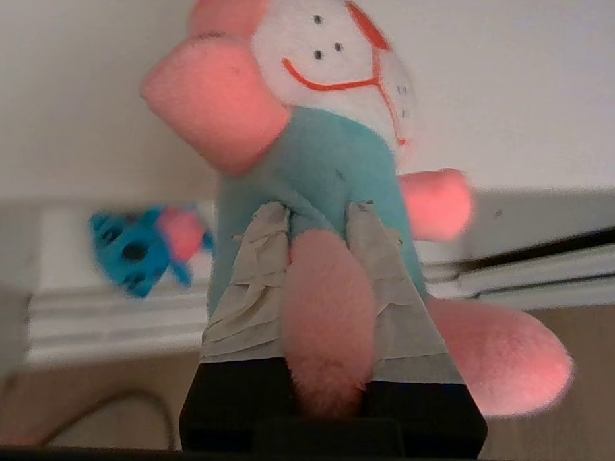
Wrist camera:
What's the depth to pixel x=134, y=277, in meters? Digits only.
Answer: 0.617
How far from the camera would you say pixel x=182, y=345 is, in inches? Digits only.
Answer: 26.8
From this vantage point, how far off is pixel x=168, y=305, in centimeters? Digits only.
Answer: 68.2
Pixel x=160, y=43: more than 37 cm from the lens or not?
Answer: Nope
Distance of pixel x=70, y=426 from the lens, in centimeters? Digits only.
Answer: 65.2
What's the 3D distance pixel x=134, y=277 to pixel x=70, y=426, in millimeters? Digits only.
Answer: 282
